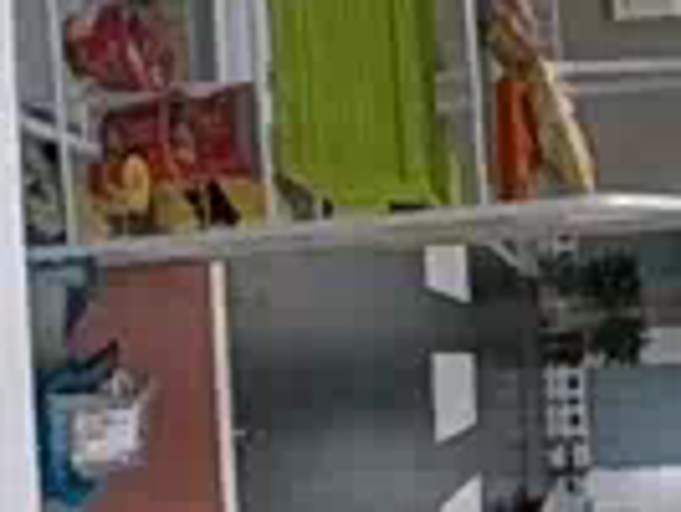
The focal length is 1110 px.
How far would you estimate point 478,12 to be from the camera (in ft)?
4.703

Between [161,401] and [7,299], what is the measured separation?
2.321 metres

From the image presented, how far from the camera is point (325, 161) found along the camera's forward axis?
1455 millimetres

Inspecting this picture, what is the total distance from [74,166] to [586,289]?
35.190 ft

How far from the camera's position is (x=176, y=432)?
285.2 centimetres

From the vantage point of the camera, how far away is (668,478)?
11194mm

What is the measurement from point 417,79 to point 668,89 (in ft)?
2.421

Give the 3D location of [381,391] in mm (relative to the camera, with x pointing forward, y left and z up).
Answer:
(5266, -202, -653)

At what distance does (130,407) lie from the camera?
6.931ft

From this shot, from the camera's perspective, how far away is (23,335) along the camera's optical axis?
508mm

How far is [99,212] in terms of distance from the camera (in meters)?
1.543

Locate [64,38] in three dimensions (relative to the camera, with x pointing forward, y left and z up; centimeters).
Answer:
(151.6, 35.9, 28.2)

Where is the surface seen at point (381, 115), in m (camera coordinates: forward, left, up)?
(1.427, -0.055, 0.175)

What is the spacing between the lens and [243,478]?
3.268 meters

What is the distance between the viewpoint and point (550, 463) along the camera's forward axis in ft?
37.733
